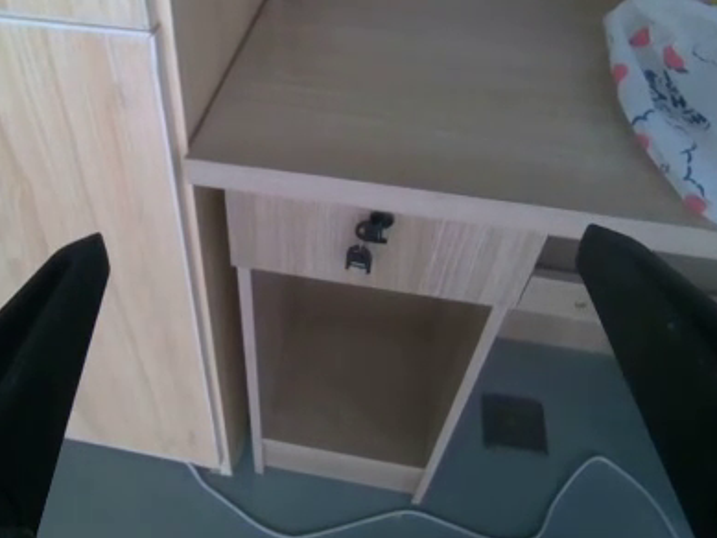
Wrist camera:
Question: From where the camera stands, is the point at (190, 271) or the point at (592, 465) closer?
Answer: The point at (190, 271).

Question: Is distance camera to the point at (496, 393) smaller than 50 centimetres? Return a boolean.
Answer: False

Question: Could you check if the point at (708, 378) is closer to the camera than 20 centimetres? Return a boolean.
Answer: True

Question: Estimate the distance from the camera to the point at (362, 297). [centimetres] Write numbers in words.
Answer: One hundred ten centimetres.

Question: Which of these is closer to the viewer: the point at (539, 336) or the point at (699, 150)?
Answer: The point at (699, 150).

